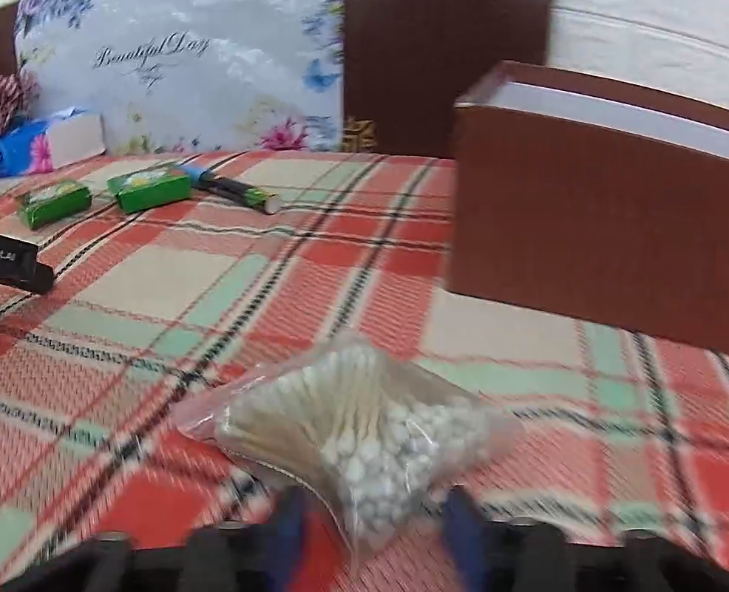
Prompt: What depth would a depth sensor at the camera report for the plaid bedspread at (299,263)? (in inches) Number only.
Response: 13.0

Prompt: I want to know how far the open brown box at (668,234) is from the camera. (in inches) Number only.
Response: 9.4

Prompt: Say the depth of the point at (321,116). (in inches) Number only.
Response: 22.8

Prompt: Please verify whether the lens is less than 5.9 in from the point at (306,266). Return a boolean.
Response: False

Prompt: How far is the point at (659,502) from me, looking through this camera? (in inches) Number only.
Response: 6.3

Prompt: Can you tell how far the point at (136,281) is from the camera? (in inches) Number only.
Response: 12.3

